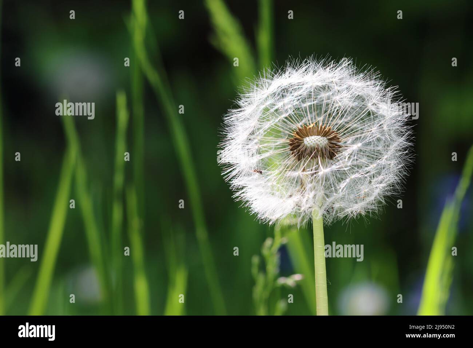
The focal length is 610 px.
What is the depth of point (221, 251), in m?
0.228
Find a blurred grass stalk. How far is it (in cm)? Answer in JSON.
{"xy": [118, 200], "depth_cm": 19.2}
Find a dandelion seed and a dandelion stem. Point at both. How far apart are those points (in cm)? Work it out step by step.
Dandelion seed: at (316, 147), depth ≈ 15.2 cm
Dandelion stem: at (320, 264), depth ≈ 14.5 cm
Offset across the image ≈ 2.8 cm
Depth offset = 15.2 - 14.5 = 0.7 cm
Straight-line distance = √(offset across the image² + depth offset²) = √(2.8² + 0.7²) = 2.9 cm
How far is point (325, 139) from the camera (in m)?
0.152
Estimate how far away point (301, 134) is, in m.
0.154
